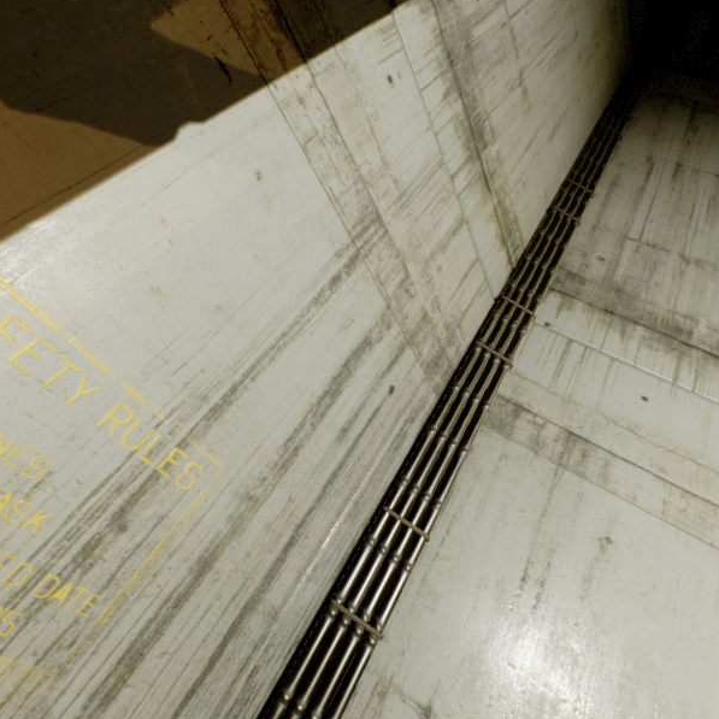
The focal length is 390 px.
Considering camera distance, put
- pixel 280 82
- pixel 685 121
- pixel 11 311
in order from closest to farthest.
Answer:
pixel 11 311 → pixel 280 82 → pixel 685 121

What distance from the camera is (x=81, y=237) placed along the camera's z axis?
4.10 ft

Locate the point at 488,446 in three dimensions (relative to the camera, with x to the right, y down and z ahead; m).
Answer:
(0.89, 0.60, 2.62)

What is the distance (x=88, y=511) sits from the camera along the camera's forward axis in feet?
4.25

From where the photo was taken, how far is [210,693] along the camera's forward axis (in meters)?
1.64

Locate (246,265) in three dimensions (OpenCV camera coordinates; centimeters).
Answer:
(-48, -40, 166)

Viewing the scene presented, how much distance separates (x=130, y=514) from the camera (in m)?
1.39

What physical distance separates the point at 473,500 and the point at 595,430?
3.48 ft

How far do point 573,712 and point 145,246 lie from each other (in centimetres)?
287

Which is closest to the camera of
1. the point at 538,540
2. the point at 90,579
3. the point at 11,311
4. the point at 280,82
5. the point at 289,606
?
the point at 11,311

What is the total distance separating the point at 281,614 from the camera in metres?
1.88

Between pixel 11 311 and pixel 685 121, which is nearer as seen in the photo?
pixel 11 311

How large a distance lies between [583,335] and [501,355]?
0.81 metres

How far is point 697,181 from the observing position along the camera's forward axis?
442 centimetres

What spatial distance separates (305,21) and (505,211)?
85.4 inches

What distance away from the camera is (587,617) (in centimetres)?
209

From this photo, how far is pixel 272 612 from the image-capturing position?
1.85 m

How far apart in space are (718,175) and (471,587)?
5.48 m

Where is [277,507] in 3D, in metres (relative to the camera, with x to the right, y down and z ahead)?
(-0.39, 0.71, 1.83)

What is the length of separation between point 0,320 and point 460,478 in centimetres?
236

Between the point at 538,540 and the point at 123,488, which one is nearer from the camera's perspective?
the point at 123,488

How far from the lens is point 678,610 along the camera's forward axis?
2114 mm

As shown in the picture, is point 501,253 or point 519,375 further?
point 501,253
